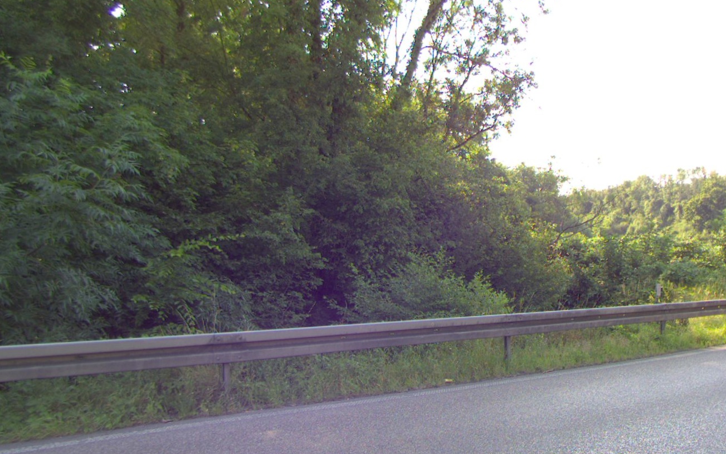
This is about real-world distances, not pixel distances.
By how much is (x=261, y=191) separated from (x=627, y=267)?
49.6 ft

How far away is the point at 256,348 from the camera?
6.02 metres

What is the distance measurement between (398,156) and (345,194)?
1820 millimetres

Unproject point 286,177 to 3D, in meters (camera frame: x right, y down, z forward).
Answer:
(-2.01, -1.26, 15.14)

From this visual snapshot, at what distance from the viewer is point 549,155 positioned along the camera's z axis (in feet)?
82.5

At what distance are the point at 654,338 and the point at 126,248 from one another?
896 centimetres

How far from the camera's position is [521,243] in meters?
19.4

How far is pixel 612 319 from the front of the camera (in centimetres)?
880

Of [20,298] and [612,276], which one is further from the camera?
[612,276]

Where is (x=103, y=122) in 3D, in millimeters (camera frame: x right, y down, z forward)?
(-3695, -1436, 8474)

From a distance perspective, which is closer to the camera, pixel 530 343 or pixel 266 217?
pixel 530 343

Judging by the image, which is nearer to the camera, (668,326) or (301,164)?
(668,326)

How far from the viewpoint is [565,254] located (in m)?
21.9

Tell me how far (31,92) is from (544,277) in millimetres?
15679

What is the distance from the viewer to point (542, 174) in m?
25.1

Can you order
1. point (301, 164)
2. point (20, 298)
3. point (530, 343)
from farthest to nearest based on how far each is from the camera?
1. point (301, 164)
2. point (530, 343)
3. point (20, 298)

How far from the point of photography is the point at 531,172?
2525 cm

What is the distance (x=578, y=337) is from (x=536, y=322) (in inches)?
66.0

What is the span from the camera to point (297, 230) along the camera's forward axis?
13276 mm

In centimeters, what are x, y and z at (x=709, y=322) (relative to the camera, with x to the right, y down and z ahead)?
(735, 194, 1085)

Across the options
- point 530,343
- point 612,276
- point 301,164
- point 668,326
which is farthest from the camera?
point 612,276

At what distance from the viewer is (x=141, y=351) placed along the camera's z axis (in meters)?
5.55

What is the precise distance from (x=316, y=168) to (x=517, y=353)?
319 inches
